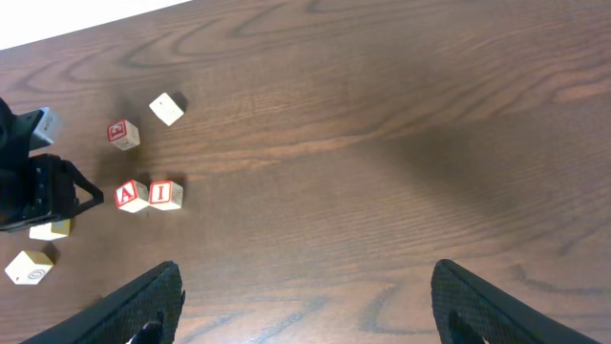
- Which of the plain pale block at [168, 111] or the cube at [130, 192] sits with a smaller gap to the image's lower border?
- the cube
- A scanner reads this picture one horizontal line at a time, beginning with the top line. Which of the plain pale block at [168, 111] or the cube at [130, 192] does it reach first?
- the plain pale block
